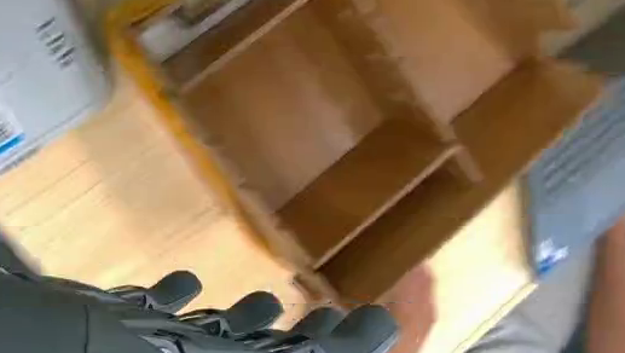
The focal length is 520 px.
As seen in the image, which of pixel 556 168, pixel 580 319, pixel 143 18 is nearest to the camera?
pixel 143 18

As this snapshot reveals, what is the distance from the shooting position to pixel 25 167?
0.281 m

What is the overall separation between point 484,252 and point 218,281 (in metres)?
0.298

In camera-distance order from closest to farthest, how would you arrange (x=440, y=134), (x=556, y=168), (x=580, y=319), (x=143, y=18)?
(x=143, y=18) < (x=440, y=134) < (x=556, y=168) < (x=580, y=319)

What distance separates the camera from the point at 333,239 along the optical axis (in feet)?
0.868

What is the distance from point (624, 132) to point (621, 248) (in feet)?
1.590

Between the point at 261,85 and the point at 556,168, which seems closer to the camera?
the point at 261,85

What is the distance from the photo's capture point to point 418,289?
43.3 centimetres

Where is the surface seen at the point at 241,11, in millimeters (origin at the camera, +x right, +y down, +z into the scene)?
(-38, -87, 276)

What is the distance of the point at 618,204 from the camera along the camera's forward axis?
65.1 cm

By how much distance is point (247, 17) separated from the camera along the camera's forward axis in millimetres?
267

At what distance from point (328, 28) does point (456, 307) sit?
1.237 ft

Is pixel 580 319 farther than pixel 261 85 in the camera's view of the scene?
Yes

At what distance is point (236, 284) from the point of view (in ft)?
1.314

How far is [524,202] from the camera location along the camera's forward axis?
556mm

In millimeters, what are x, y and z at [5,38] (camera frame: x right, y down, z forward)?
(-144, -65, 230)

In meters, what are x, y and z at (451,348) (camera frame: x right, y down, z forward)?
(0.152, 0.192, 0.599)

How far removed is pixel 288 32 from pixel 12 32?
143 millimetres

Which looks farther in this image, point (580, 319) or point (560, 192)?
point (580, 319)

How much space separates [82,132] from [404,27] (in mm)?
202

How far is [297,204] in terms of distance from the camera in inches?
11.72

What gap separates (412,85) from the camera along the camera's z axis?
10.93 inches

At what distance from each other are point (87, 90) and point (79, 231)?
10.1cm
